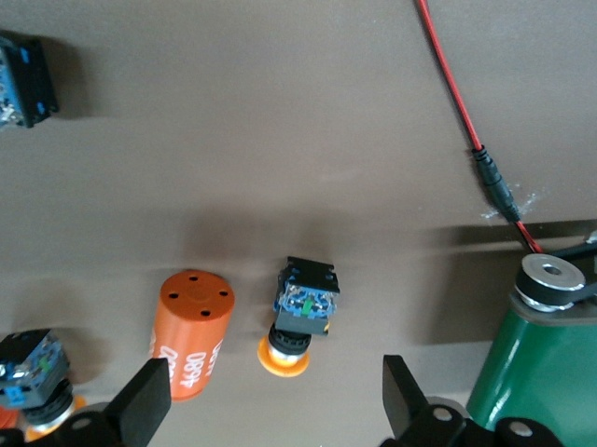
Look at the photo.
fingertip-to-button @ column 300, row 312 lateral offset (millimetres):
right: 10
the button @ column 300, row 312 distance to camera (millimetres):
228
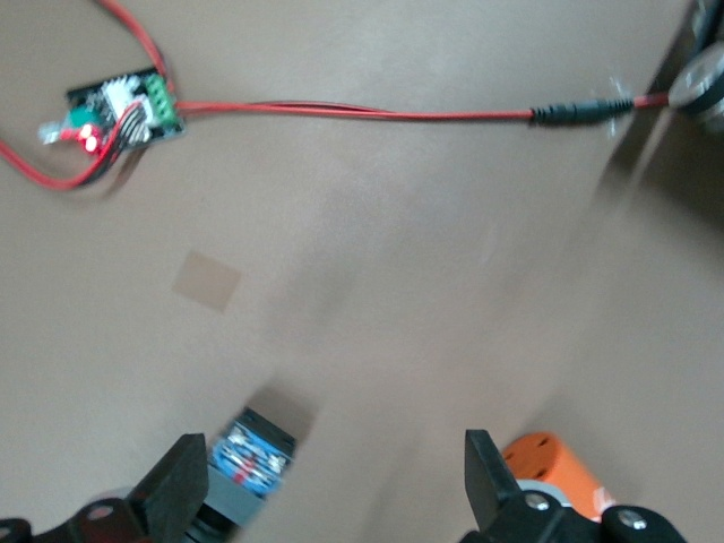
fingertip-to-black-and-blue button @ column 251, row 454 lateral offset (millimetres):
left: 43
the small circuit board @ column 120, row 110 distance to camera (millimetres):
218
